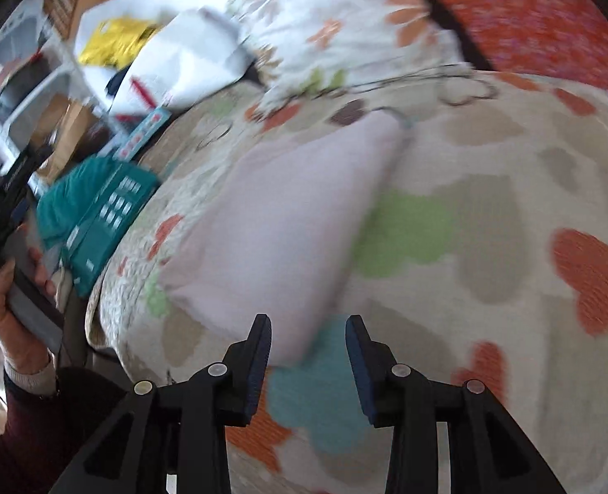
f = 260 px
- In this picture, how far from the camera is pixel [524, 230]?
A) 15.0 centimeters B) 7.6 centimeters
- A) 15.0 centimeters
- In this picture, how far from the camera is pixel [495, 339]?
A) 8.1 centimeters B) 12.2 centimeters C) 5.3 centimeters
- B) 12.2 centimeters
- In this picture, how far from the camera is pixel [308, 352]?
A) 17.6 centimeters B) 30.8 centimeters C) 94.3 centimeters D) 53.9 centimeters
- A) 17.6 centimeters
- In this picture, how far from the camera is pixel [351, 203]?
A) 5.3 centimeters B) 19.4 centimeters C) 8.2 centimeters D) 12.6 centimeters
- B) 19.4 centimeters
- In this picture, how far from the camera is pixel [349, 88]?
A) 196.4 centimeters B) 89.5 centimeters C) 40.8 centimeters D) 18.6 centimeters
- C) 40.8 centimeters
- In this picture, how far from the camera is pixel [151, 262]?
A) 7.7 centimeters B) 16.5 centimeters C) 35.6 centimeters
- C) 35.6 centimeters
